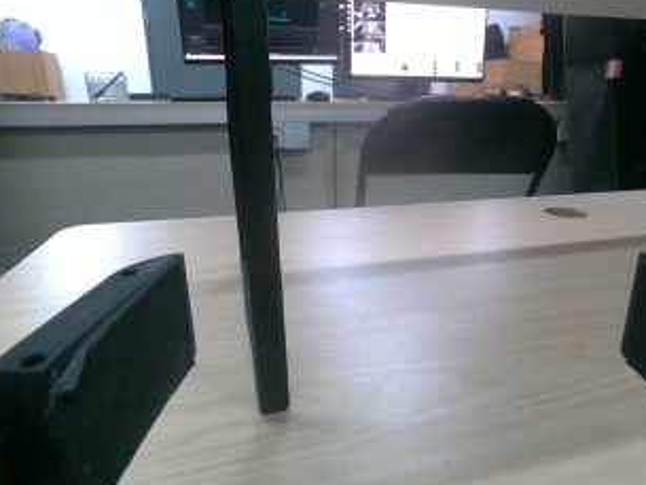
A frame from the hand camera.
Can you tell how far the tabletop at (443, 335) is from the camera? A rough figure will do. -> 27 cm.
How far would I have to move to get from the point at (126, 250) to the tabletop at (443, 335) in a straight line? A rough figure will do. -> 30 cm.
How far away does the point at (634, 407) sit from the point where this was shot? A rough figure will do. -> 20 cm.
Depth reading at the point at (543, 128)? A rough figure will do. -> 94 cm.
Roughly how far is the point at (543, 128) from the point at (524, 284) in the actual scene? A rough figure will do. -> 74 cm.
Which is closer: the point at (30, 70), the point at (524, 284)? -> The point at (524, 284).
